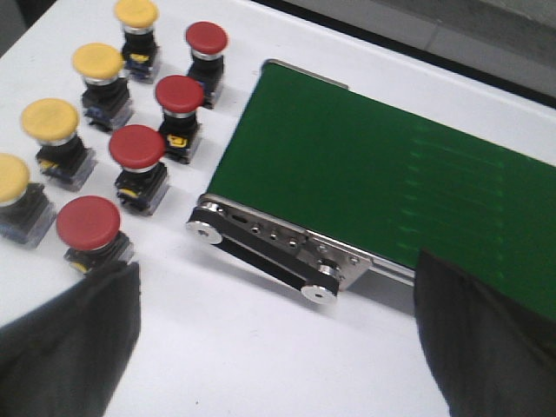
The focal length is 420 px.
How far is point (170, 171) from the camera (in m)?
0.39
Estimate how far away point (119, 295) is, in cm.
9.1
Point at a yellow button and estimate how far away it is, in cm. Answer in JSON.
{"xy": [49, 119], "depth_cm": 30.3}
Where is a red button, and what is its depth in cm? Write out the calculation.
Location: (88, 221)
Edge pixels: (82, 197), (95, 249)
Apparent size = sqrt((95 - 82)^2 + (249 - 197)^2) = 54 px
Actual size ≈ 3.6 cm
Distance = focal length * actual size / apparent size = 420 * 3.6 / 54 = 28.0 cm
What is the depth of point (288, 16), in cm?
52.7
